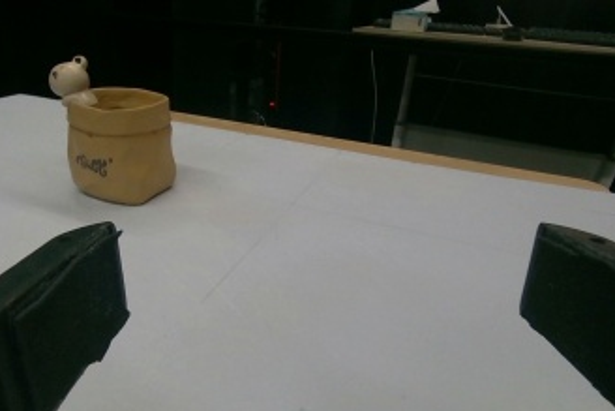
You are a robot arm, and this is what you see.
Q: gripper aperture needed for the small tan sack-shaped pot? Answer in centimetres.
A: Roughly 7.8 cm.
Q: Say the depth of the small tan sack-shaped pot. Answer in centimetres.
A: Roughly 30.6 cm.
